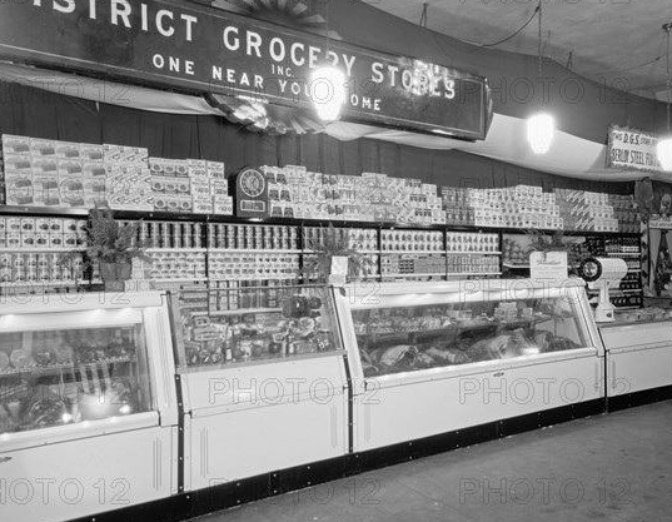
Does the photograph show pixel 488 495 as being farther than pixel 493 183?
No

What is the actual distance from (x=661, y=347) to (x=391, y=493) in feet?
11.9

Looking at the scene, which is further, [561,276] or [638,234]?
[638,234]

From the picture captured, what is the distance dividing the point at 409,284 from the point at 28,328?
8.00 ft

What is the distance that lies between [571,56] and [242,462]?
7090 mm

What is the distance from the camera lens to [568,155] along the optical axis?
277 inches

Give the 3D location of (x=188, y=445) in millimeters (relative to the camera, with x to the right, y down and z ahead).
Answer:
(-794, 989, 3072)

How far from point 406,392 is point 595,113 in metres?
4.85

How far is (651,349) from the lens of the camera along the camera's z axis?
5.52 metres

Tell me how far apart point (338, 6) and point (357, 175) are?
205 cm

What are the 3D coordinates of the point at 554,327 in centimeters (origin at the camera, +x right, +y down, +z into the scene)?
(197, 60, 517)

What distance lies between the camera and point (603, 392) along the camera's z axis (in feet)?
16.7

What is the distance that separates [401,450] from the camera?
386 cm

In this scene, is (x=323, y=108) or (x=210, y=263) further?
(x=210, y=263)

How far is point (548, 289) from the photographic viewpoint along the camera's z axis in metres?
5.03

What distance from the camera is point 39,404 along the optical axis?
298 centimetres

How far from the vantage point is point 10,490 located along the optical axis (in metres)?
2.60

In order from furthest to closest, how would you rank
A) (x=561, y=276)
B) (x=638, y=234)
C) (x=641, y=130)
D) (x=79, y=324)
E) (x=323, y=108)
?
(x=638, y=234) > (x=641, y=130) > (x=561, y=276) > (x=323, y=108) > (x=79, y=324)

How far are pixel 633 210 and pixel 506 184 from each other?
92.9 inches

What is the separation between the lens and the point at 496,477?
369 centimetres

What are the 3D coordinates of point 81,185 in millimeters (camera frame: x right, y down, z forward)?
(-2033, -600, 4588)

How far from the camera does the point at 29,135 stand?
4710mm

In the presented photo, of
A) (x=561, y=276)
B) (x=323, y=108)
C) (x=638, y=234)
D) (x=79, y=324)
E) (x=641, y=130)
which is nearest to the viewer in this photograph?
(x=79, y=324)
